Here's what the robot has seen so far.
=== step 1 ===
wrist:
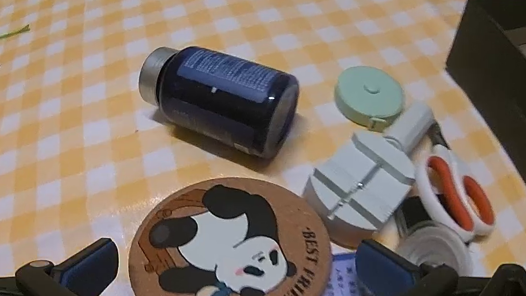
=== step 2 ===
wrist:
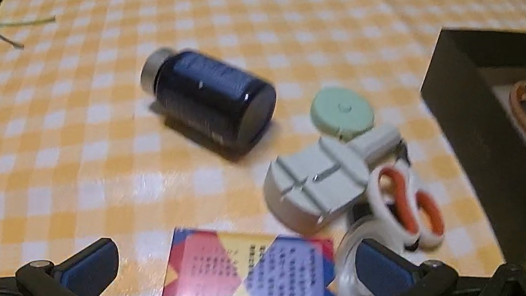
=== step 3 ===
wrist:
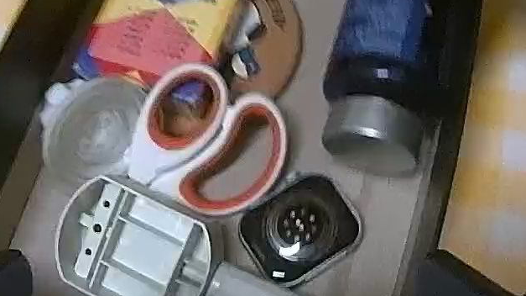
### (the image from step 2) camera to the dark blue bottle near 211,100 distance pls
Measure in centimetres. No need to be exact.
~23 centimeters

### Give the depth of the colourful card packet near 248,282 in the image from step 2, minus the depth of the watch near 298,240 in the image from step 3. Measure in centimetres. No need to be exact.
-7 centimeters

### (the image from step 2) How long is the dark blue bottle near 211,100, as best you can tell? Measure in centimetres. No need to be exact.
~10 centimeters

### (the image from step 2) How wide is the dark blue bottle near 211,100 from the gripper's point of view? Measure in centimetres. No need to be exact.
~5 centimeters

